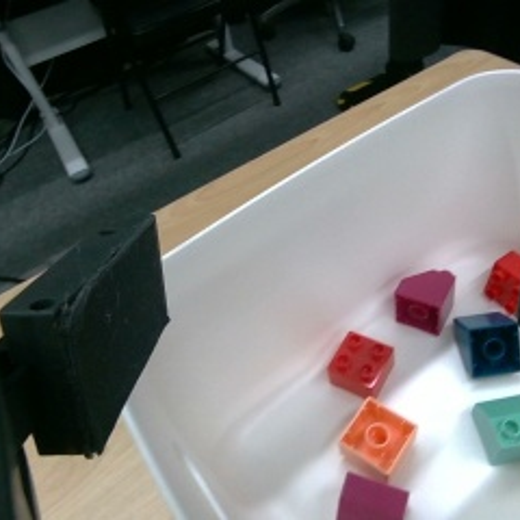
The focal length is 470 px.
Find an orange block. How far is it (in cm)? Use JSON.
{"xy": [375, 438], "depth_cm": 26.1}
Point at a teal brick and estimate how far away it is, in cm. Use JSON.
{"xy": [516, 425], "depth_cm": 24.2}
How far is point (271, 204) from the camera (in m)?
0.22
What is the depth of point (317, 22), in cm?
221.1
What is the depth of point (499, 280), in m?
0.31
